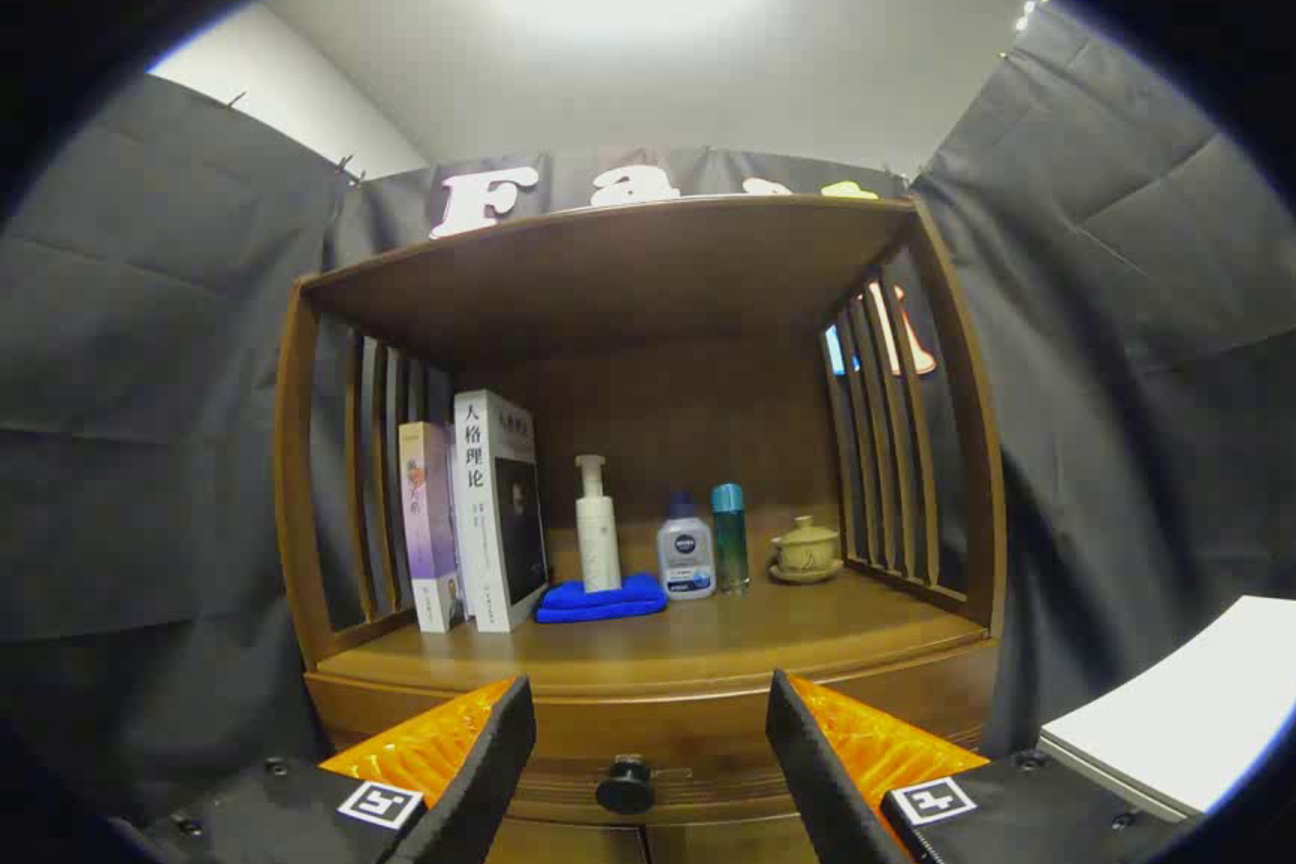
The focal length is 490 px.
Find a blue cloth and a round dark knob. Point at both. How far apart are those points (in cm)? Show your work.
Blue cloth: at (568, 604), depth ≈ 47.1 cm
Round dark knob: at (622, 794), depth ≈ 24.9 cm
Gap across the image ≈ 10.9 cm
Depth gap = 47.1 - 24.9 = 22.2 cm
Straight-line distance = √(gap across the image² + depth gap²) = √(10.9² + 22.2²) = 24.7 cm
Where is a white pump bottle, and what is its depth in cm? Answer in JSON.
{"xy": [595, 507], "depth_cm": 54.1}
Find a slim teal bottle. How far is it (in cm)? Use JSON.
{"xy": [728, 500], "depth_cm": 53.9}
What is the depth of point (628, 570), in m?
0.635
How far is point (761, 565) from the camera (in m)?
0.628
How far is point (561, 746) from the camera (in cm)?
28.8
